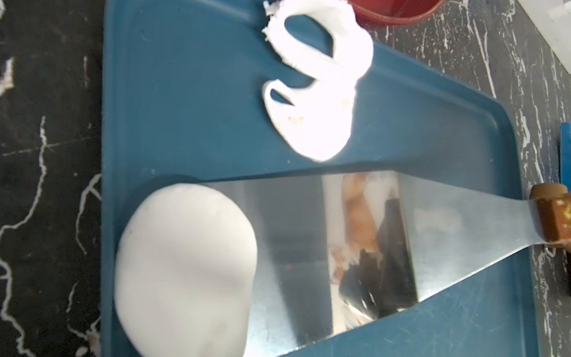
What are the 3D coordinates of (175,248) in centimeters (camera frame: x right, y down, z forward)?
(-4.1, 2.4, 10.6)

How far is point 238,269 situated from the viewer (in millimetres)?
117

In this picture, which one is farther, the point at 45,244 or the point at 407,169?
the point at 407,169

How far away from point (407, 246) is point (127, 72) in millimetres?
178

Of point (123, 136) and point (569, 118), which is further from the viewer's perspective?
point (569, 118)

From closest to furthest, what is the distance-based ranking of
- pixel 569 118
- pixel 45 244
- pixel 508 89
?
1. pixel 45 244
2. pixel 508 89
3. pixel 569 118

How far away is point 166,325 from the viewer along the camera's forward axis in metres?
0.098

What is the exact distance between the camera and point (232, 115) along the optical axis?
0.143m

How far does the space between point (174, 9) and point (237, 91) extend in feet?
0.136

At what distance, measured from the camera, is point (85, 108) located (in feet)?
0.336

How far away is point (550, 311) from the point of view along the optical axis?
1.342 feet

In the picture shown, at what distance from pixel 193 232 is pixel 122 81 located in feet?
0.198

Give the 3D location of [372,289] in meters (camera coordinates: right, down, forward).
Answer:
(0.045, 0.057, 0.177)

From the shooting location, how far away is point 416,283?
20.2cm

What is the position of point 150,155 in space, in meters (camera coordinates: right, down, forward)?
(-0.054, -0.009, 0.114)

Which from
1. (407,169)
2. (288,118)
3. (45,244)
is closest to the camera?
(45,244)

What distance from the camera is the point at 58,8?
0.332 ft

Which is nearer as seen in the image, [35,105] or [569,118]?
[35,105]

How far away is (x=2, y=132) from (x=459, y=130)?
12.54 inches

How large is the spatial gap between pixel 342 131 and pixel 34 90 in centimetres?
14.8

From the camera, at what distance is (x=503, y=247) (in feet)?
0.837

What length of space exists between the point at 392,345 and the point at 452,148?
0.532 ft

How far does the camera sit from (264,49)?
6.35 inches
